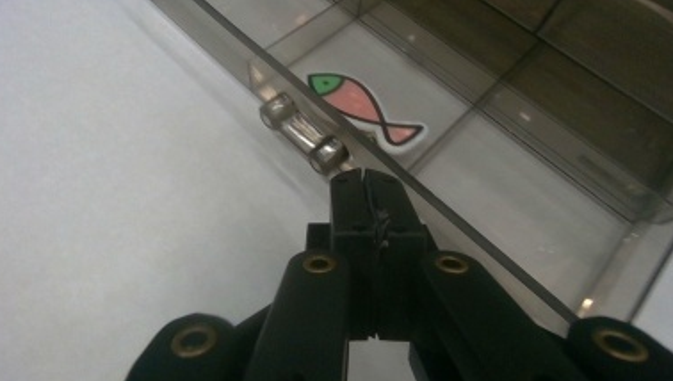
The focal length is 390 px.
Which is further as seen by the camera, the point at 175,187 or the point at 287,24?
the point at 287,24

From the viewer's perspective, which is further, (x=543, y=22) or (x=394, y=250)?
(x=543, y=22)

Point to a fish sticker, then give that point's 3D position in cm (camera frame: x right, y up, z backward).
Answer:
(365,107), at (1.2, 3.4, -15.9)

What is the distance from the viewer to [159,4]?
170 millimetres

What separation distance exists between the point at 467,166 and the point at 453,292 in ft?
0.334

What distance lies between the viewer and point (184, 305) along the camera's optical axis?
0.393 feet

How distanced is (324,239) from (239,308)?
0.173ft

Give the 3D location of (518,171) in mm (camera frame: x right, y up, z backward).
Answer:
(73, 8, -158)

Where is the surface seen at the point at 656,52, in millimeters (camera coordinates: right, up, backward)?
(98, 42, -120)

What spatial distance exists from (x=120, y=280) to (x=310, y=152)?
0.074 m

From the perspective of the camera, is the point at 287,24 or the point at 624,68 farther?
the point at 287,24

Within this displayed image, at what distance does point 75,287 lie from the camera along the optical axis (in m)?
0.118

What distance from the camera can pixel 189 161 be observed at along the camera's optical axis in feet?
0.465

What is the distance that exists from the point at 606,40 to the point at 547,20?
0.019 metres

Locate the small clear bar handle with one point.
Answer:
[300, 136]

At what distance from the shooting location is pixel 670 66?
121mm

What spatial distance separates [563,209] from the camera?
6.01 inches

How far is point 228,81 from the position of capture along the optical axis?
0.160 metres

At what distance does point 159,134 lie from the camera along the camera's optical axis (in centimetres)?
14.5
